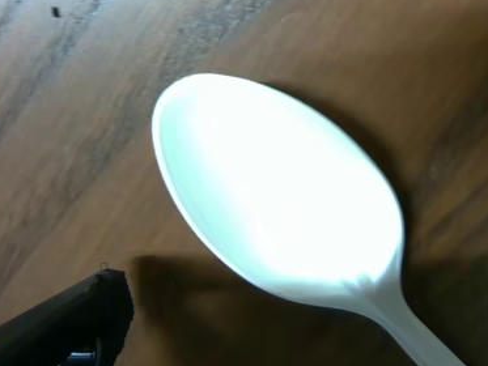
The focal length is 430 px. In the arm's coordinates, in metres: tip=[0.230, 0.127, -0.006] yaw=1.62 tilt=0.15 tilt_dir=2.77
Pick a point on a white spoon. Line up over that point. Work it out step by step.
White spoon: pixel (283, 195)
Where the gripper would land: (299, 279)
Offset right in the image ≈ -0.004 m
Offset up in the image ≈ 0.021 m
Image right, in the arm's axes = (cos(yaw), sin(yaw)) = (cos(1.62), sin(1.62)) = (-0.049, 0.999)
Image up, in the arm's axes = (-sin(yaw), cos(yaw)) = (-0.999, -0.049)
Move = offset right × image right + offset up × image up = -0.004 × (-0.049, 0.999) + 0.021 × (-0.999, -0.049) = (-0.021, -0.005) m
Target = tip + move = (0.230, 0.127) + (-0.021, -0.005) = (0.209, 0.122) m
Distance to move = √((-0.021)² + (-0.005)²) = 0.022 m
Lined up to begin with (within 0.02 m)? 0.022 ≥ 0.02, so no
